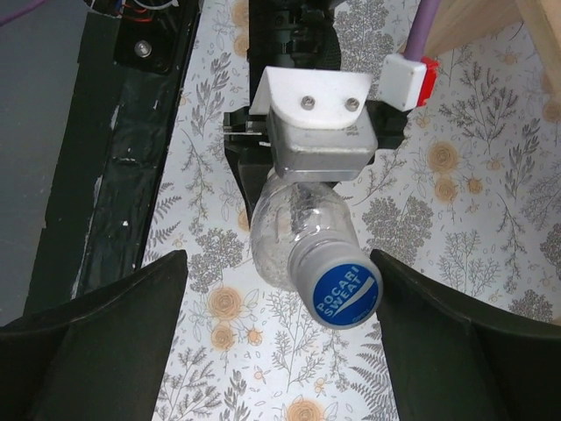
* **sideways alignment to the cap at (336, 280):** Right: 21 millimeters.
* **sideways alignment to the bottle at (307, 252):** Right: 12 millimeters.
